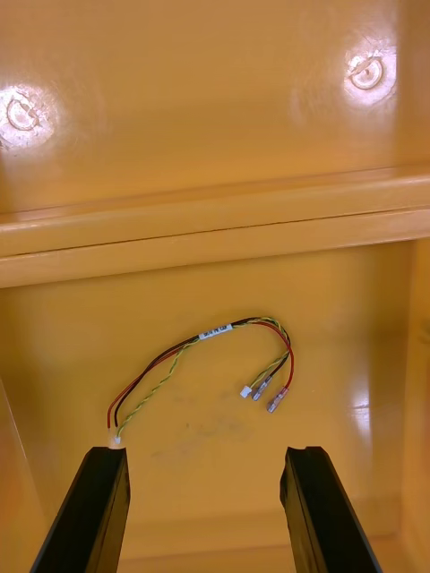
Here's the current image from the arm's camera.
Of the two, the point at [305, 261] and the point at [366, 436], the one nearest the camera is the point at [305, 261].
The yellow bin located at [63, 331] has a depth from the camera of 24.8 cm.
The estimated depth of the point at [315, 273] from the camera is 24.1 cm.
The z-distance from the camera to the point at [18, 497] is 26.9 cm.
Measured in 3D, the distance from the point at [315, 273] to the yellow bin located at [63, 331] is 18.0 cm.
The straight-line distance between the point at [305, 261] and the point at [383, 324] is 7.5 cm.
